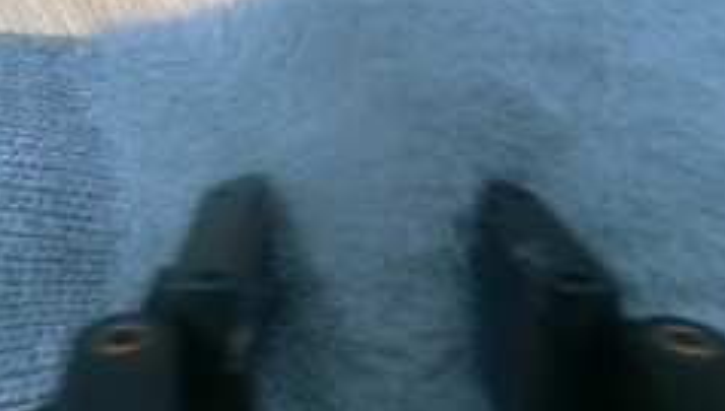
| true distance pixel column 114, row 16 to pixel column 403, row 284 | 3.6 inches |
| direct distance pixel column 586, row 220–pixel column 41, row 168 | 3.6 inches |
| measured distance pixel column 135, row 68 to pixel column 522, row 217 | 3.2 inches |
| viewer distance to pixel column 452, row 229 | 4.3 inches |
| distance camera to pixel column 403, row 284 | 4.1 inches |
